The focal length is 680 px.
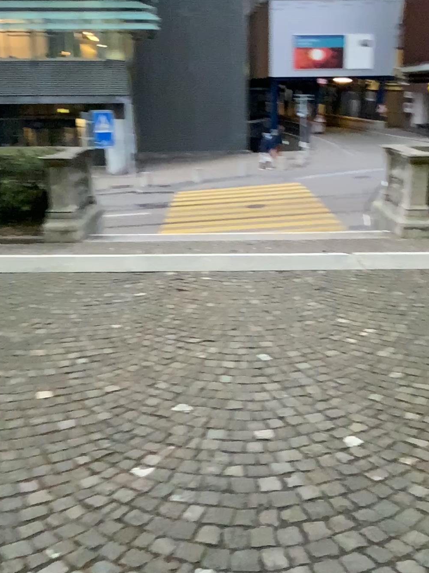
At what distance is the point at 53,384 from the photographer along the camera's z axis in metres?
3.78

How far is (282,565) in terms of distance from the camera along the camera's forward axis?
2267mm

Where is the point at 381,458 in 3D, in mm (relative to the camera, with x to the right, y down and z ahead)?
(721, 742, 2919)

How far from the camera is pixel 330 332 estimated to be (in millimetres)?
4524

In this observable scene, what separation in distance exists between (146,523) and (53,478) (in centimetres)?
53

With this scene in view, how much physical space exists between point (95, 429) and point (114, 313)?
5.91 feet

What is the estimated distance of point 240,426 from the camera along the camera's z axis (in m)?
3.24

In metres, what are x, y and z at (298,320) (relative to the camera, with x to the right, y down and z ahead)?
(0.59, 0.24, 4.79)

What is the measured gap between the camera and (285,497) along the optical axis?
2658mm

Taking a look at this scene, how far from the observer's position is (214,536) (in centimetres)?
243

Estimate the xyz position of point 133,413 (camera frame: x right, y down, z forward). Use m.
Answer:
(-0.40, 0.63, 3.40)

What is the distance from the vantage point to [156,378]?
3.83 m

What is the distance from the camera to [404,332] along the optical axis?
4492mm

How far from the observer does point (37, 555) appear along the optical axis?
2350 millimetres
